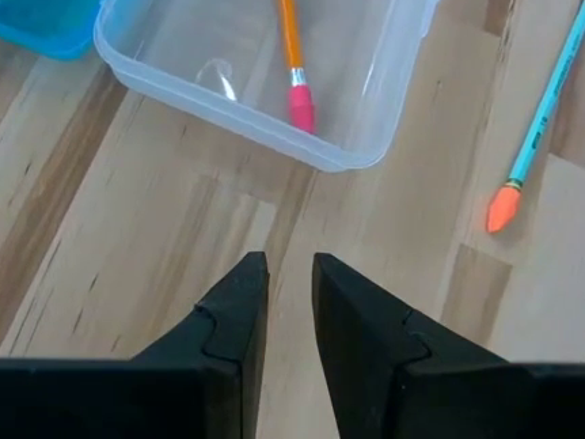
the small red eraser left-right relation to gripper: right
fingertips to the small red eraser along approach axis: 12.3 cm
